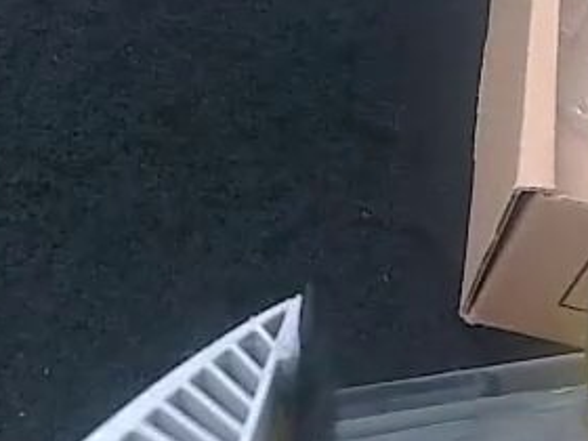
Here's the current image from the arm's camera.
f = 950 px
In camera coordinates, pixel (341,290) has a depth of 230 mm.
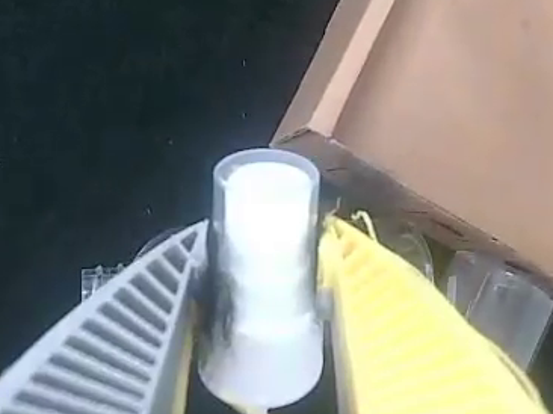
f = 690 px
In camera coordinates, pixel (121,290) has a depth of 112 mm.
